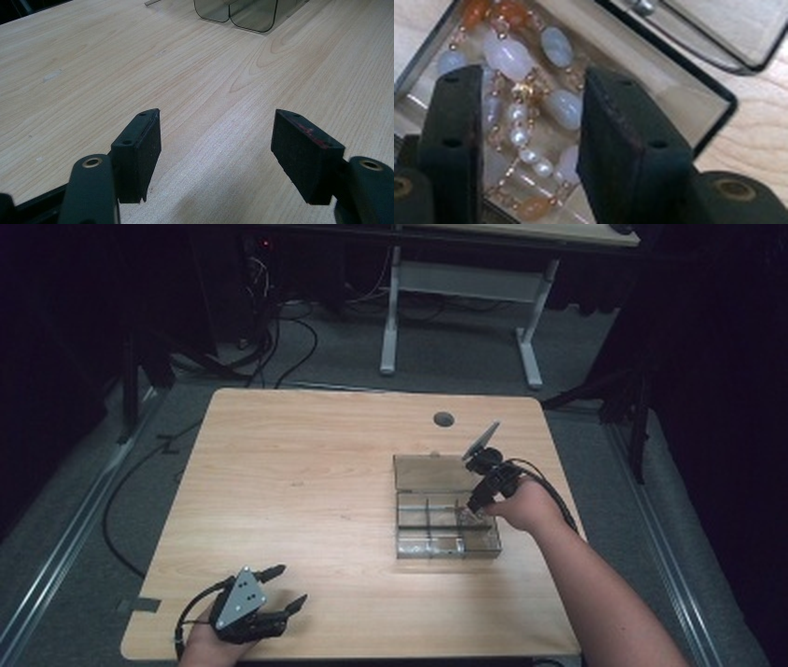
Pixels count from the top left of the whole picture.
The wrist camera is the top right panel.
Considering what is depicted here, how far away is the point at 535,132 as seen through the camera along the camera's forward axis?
0.489 ft

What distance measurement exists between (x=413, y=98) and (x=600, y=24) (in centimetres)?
5.9

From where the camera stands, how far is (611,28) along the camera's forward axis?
14.8 cm

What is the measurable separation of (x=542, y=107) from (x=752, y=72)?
0.063m

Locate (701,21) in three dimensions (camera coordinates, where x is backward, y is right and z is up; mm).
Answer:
(-154, 31, 26)

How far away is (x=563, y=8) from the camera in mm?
145

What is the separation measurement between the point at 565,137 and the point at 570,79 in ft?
0.057

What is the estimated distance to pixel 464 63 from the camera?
143 millimetres

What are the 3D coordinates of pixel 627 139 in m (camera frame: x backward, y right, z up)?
(-0.078, 0.005, -0.004)

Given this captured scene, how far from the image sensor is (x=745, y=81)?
0.522 ft

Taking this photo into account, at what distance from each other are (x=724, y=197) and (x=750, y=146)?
0.095m

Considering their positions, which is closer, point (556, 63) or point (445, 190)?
point (445, 190)

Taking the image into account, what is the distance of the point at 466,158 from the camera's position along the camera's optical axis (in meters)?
0.072

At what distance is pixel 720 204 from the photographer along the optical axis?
0.233ft

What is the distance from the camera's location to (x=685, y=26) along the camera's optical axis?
0.153 metres

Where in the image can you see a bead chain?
[517,107]
